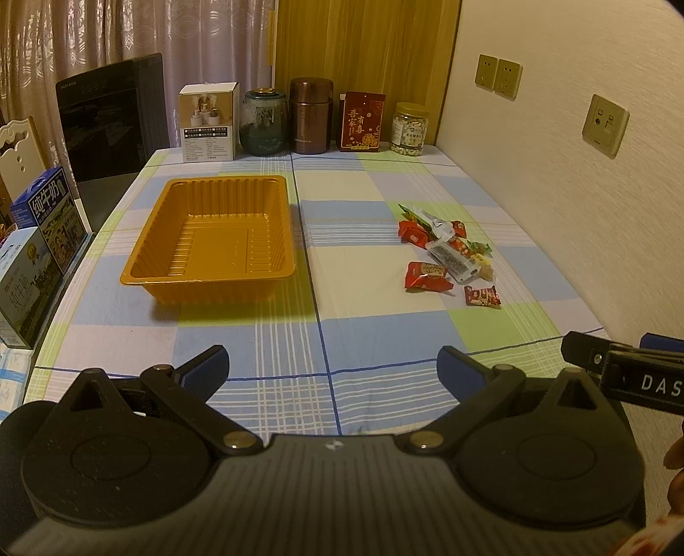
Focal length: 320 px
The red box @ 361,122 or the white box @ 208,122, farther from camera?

My answer is the red box.

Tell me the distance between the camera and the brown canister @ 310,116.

Looks like 28.7 inches.

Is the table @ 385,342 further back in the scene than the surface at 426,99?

No.

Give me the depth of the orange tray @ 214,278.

13.2 inches, roughly.

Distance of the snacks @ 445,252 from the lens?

Maybe 18.9 inches.

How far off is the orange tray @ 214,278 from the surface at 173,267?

roughly 5.8 inches

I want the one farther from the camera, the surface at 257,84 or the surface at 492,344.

It's the surface at 257,84.

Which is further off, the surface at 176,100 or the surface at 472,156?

It's the surface at 176,100.

